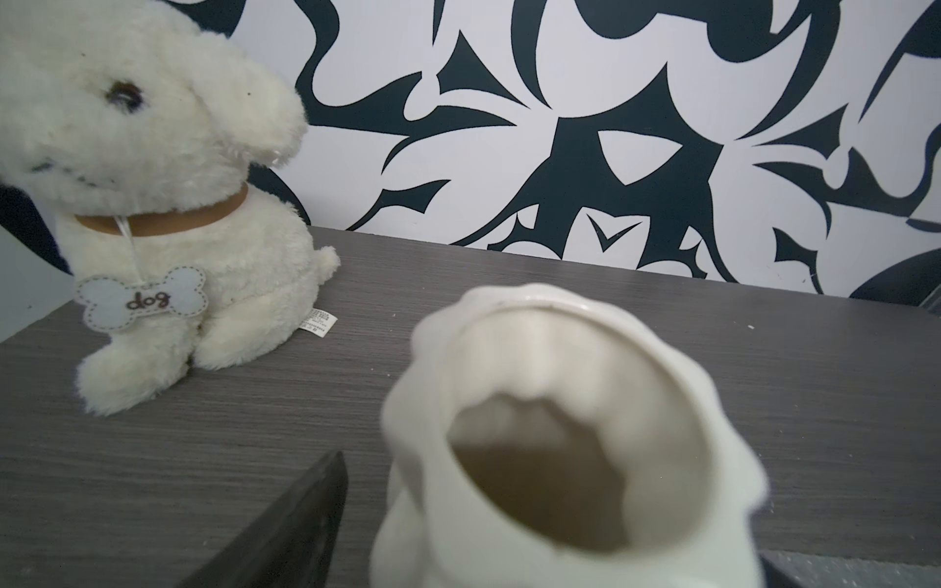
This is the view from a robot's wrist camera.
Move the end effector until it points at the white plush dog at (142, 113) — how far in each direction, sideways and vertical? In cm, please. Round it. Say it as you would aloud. Sixteen centimetres to the left, nine centimetres up
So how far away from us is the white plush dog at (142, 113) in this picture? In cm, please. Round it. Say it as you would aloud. Sixteen centimetres
